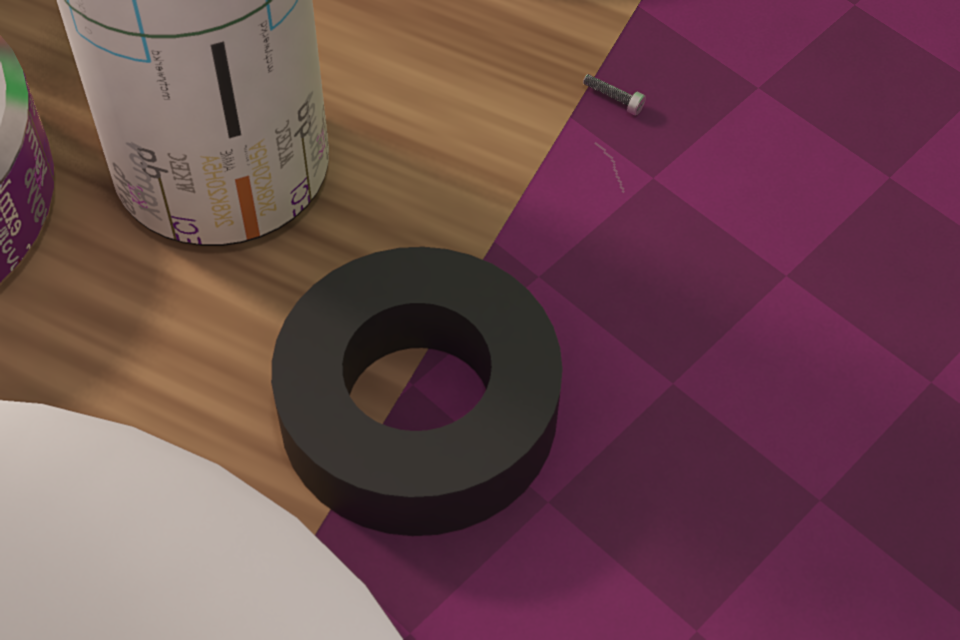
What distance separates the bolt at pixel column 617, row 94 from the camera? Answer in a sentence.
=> The camera is 38.4 cm from the bolt at pixel column 617, row 94.
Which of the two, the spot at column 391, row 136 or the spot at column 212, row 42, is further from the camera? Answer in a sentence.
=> That's the spot at column 391, row 136.
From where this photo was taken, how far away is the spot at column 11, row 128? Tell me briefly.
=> Around 33.8 cm.
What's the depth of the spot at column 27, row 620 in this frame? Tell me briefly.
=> Somewhere near 30.3 cm.
